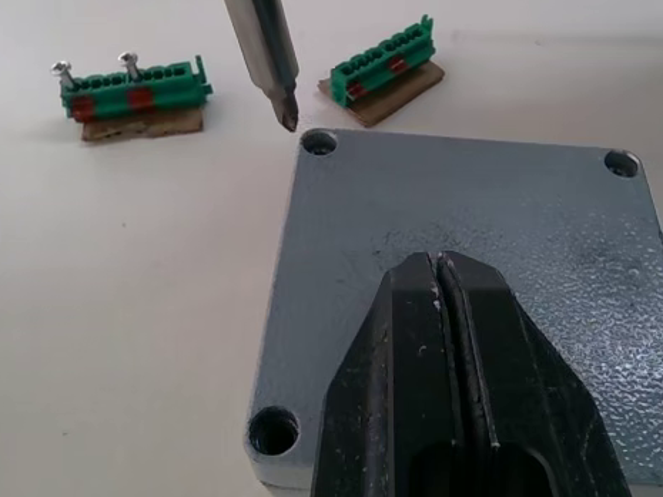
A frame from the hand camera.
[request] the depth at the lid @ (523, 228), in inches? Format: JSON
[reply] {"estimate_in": 4.3}
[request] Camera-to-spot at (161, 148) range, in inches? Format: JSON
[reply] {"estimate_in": 7.6}
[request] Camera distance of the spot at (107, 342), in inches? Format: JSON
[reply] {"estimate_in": 5.9}
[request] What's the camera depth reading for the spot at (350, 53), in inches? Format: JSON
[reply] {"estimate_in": 8.6}
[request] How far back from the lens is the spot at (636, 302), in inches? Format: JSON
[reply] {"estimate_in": 3.9}
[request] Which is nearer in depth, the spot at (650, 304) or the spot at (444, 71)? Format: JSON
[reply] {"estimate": "spot at (650, 304)"}
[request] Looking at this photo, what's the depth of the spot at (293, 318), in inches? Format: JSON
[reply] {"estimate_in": 3.9}
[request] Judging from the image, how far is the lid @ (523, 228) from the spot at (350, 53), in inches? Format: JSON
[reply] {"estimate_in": 5.3}
